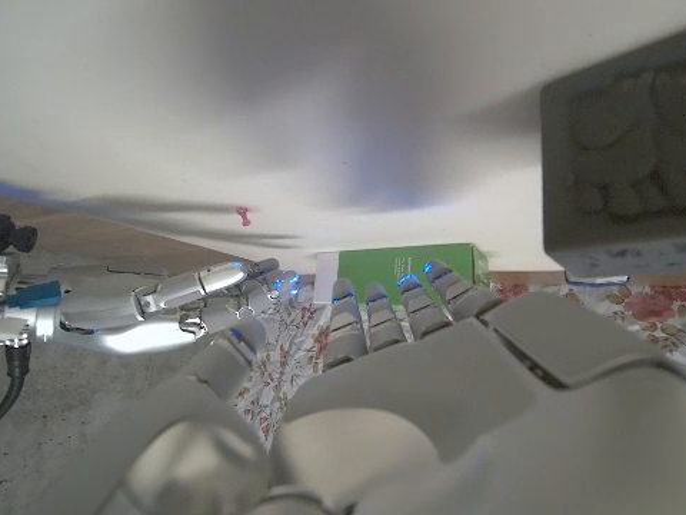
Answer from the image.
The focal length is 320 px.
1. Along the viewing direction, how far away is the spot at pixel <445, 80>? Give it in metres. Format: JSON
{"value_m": 0.112}
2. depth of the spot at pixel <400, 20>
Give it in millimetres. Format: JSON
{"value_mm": 93}
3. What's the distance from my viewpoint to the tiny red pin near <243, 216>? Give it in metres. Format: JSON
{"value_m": 0.309}
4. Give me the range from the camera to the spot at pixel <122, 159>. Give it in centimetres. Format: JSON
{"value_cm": 22.0}
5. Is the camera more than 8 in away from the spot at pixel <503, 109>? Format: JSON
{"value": false}
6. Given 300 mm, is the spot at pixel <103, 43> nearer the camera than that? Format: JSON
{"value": true}
